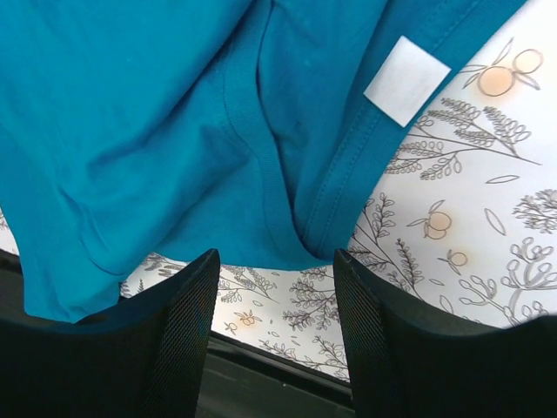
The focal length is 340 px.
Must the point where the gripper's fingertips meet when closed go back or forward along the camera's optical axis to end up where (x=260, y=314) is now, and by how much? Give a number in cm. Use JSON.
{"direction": "forward", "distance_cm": 6.6}

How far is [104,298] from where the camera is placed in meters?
0.240

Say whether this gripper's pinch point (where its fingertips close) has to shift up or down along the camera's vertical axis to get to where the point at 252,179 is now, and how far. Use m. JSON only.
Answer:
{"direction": "up", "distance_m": 0.036}

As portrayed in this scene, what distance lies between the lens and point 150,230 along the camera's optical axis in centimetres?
18.1

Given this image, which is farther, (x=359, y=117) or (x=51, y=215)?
(x=51, y=215)

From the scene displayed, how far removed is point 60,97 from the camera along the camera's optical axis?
19.8cm

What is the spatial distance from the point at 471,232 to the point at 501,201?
1.8 centimetres

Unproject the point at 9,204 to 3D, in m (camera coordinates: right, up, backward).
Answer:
(-0.215, 0.007, -0.269)

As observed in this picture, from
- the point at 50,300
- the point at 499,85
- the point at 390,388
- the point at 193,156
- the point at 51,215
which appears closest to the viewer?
the point at 390,388

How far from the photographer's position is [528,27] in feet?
0.389

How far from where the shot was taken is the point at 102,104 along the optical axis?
0.185 meters

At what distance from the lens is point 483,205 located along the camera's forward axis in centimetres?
14.4

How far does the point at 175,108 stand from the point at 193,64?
2.5cm

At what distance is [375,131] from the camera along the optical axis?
0.480ft

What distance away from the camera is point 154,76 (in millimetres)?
163

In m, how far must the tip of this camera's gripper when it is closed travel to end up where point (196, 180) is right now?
0.055

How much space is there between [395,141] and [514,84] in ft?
0.152

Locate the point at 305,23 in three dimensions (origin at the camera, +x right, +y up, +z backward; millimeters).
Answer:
(11, 76, -137)

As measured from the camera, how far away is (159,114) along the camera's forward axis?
0.164 meters

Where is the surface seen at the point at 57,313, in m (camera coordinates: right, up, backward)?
(-0.179, -0.081, -0.272)

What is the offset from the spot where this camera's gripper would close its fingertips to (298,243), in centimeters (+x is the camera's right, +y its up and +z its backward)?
(1.1, 0.4, -2.5)

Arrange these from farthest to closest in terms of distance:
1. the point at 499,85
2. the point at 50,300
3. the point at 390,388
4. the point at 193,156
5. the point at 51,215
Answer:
the point at 50,300
the point at 51,215
the point at 193,156
the point at 499,85
the point at 390,388

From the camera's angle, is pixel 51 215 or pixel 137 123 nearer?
pixel 137 123

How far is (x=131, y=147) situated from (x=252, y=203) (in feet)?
0.230

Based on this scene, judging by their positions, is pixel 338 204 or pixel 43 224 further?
pixel 43 224

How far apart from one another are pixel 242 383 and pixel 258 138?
17.9 centimetres

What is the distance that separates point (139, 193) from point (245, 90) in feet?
0.264
